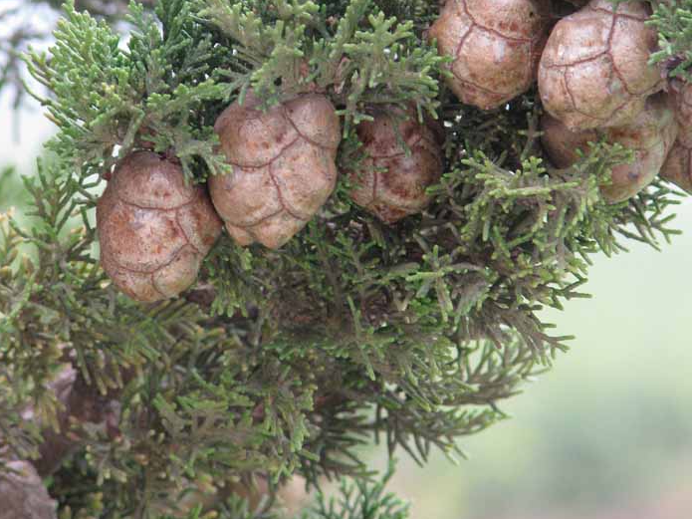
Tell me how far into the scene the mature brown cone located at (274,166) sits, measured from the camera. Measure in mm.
Around 325 mm.

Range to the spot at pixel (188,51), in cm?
Looks like 33 cm.

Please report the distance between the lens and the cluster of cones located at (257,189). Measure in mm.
About 325 mm.

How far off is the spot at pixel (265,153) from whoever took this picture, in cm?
Roughly 32 cm.

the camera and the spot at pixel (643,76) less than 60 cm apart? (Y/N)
Y

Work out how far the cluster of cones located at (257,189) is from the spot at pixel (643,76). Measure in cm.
Around 8 cm.

